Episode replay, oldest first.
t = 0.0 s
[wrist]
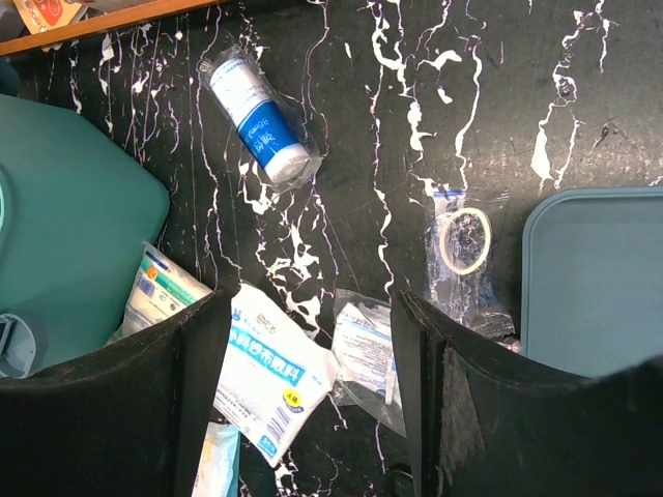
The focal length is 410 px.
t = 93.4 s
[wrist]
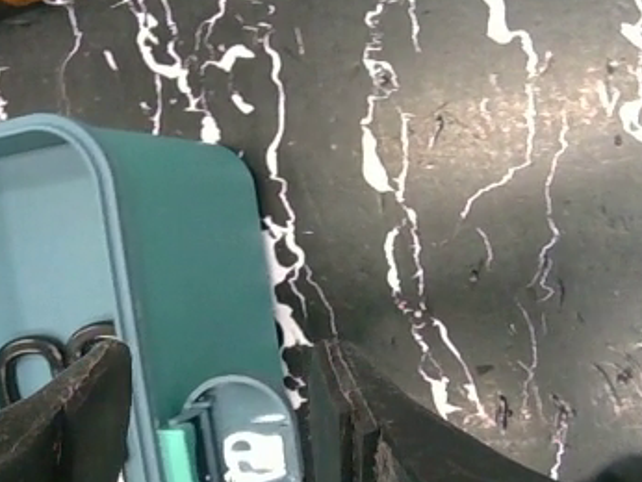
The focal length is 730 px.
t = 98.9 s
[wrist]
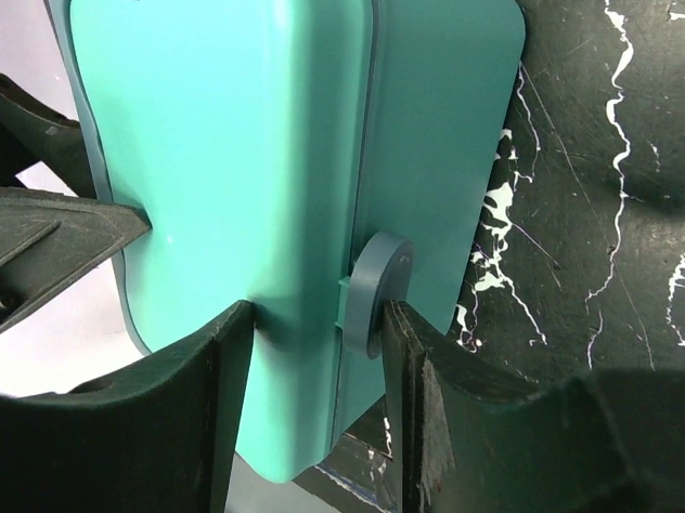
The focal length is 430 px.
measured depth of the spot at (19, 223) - 6.8 inches
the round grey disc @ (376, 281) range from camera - 5.5 inches
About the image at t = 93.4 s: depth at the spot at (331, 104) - 12.2 inches
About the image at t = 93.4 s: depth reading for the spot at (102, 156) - 8.3 inches
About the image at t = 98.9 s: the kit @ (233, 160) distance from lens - 5.0 inches
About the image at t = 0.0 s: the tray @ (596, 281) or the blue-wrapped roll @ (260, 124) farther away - The blue-wrapped roll
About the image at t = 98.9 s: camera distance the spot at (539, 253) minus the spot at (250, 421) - 2.0 inches
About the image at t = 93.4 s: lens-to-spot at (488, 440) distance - 11.9 inches
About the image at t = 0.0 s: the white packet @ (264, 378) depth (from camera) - 11.2 inches
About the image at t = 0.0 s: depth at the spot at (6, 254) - 9.1 inches
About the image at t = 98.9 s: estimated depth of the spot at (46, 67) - 23.3 inches
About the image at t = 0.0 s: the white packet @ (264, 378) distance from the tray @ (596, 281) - 8.4 inches
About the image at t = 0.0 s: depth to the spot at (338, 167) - 10.5 inches
